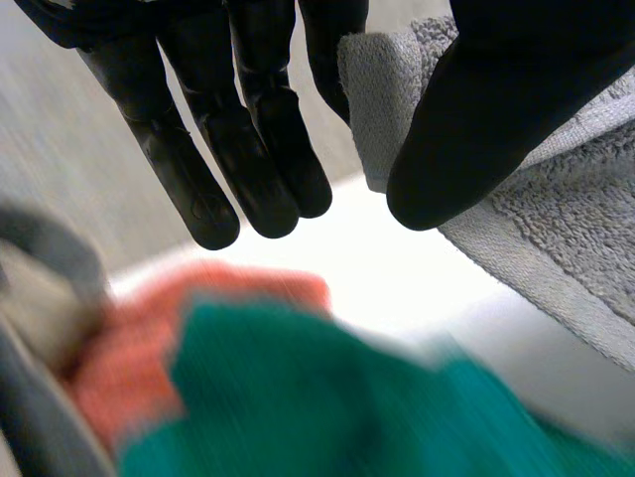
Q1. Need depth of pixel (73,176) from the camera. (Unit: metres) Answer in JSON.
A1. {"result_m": 0.540}

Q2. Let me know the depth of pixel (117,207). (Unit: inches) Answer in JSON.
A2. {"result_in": 22.4}

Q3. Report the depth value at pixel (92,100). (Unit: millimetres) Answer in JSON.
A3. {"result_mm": 515}

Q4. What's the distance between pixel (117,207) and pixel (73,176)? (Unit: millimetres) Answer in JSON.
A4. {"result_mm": 68}

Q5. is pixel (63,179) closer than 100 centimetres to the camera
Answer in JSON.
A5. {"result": true}

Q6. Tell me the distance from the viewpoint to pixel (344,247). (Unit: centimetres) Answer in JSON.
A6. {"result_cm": 49.5}

